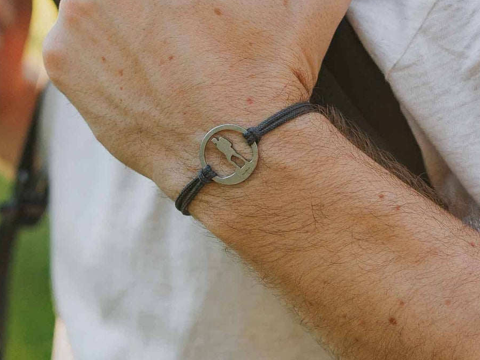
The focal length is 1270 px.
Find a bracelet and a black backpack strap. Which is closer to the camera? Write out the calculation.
Bracelet: at (232, 155), depth ~ 48.8 cm
Black backpack strap: at (10, 226), depth ~ 74.7 cm
Comparison: 48.8 < 74.7
Closer to the camera: bracelet
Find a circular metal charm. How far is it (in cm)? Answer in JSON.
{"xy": [230, 155], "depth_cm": 48.8}
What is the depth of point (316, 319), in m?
0.491
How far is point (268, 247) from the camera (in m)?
0.490
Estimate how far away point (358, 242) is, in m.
0.483
